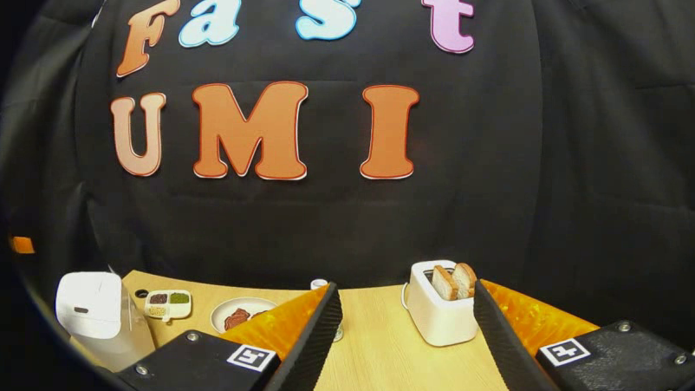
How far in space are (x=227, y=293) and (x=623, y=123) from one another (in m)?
1.253

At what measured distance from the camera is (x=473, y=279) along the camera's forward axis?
1.527 ft

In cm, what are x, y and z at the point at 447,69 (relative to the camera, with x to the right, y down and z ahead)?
(28.7, -42.2, 70.1)

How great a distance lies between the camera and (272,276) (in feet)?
2.881

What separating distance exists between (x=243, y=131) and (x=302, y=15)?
41.9cm

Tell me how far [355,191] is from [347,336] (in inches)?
17.94

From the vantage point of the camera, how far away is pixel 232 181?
779mm

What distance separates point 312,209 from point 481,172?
0.530 meters

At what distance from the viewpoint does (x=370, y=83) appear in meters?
0.710

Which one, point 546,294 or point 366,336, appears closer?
point 366,336

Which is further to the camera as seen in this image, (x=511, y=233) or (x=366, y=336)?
(x=511, y=233)

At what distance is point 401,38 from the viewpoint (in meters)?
0.670

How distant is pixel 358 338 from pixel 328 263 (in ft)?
1.099

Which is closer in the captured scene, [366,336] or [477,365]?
[477,365]

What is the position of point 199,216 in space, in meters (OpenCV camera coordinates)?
(-0.486, 0.090, 0.809)

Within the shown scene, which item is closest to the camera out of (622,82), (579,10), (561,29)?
(622,82)

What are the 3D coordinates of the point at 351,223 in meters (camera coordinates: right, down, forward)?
(0.010, 0.095, 0.831)

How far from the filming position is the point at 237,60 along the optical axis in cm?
66.9

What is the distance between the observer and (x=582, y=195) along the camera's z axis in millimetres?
562

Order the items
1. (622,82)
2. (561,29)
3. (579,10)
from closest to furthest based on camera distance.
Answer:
(622,82) < (579,10) < (561,29)

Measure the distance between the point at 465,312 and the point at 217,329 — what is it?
1.926ft

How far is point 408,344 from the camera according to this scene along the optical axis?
529 mm

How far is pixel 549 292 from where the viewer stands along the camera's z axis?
2.160ft
